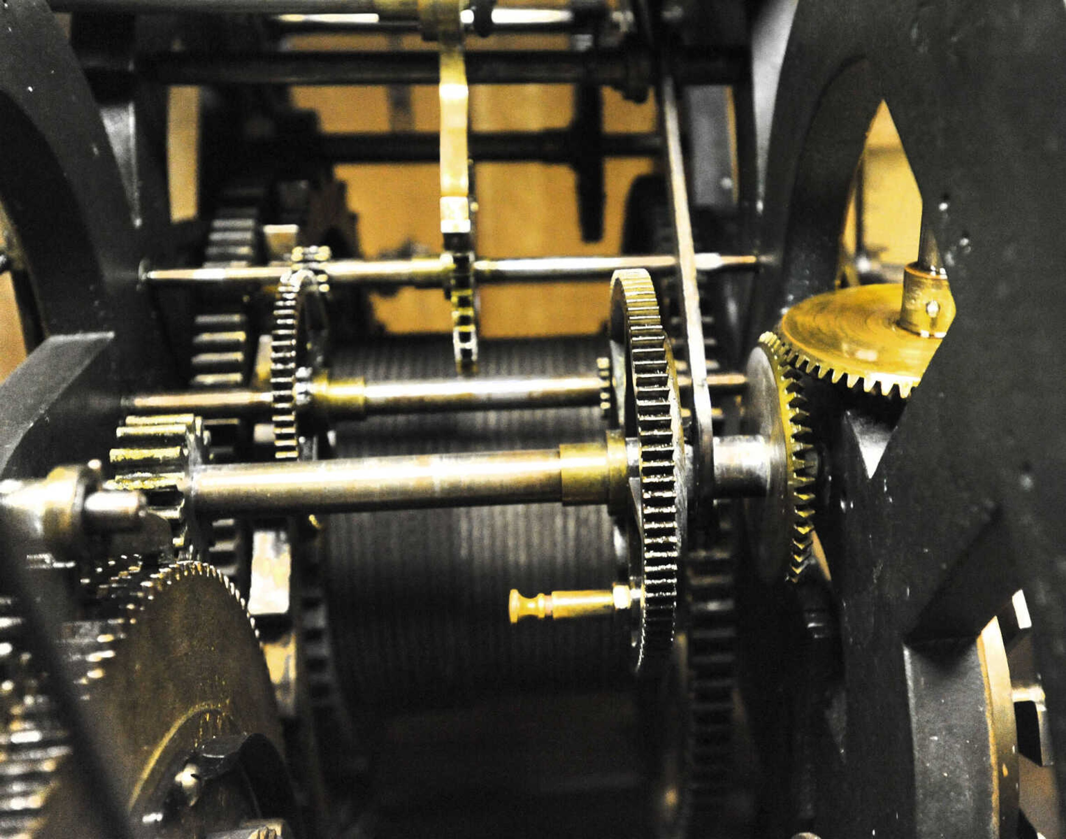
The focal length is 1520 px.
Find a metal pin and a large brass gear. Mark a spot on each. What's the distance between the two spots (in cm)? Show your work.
Metal pin: at (569, 603), depth ≈ 93.0 cm
Large brass gear: at (656, 459), depth ≈ 85.8 cm
Difference in the image plane ≈ 10.2 cm
Depth difference = 93.0 - 85.8 = 7.2 cm
Total distance = sqrt(difference in the image plane^2 + depth difference^2) = sqrt(10.2^2 + 7.2^2) = 12.5 cm
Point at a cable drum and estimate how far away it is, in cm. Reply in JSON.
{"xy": [468, 553], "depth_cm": 123.1}
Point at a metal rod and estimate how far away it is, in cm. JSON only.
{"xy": [440, 270], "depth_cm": 109.3}
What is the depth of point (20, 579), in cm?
74.3
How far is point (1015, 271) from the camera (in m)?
0.69
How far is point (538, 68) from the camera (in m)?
1.19
